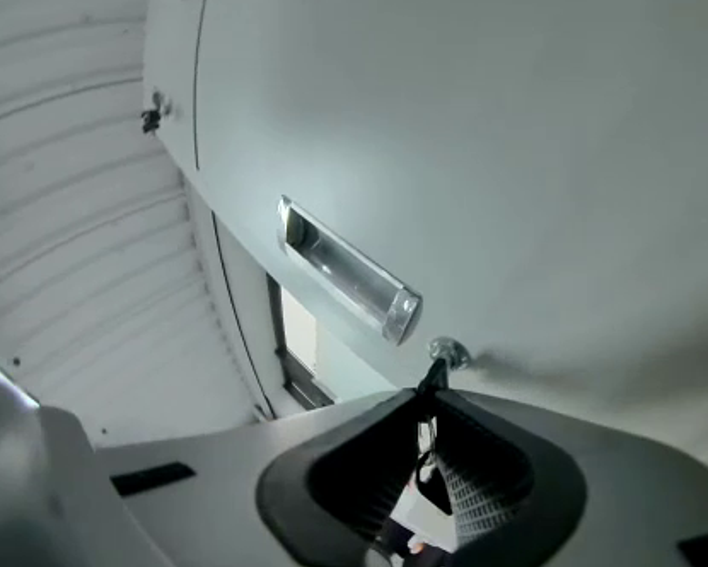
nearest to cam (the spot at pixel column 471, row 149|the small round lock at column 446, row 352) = the spot at pixel column 471, row 149
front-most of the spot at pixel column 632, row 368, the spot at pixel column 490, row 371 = the spot at pixel column 632, row 368
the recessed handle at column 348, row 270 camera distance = 14.5 cm
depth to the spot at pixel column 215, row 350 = 296.7 cm
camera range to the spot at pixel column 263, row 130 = 15.0 cm
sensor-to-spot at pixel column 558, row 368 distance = 8.1 cm
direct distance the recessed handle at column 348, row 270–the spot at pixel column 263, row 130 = 10.4 cm
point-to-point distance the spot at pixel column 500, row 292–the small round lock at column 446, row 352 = 4.5 cm
